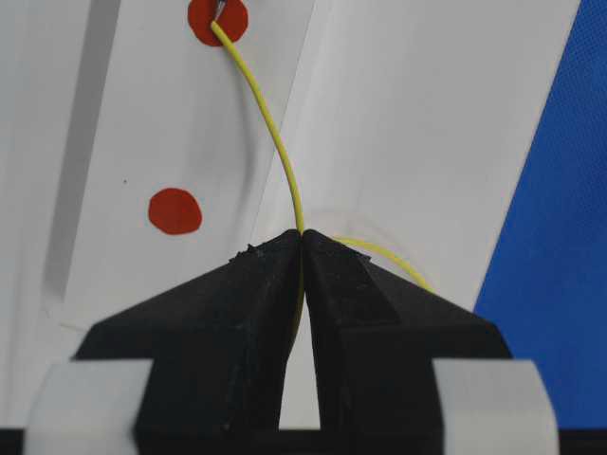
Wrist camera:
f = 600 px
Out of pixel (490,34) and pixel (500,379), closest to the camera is pixel (500,379).
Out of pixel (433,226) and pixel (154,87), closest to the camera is pixel (154,87).
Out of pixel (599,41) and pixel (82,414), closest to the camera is pixel (82,414).
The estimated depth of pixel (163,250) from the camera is 192 millimetres.
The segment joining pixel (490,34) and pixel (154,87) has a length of 109 millimetres.
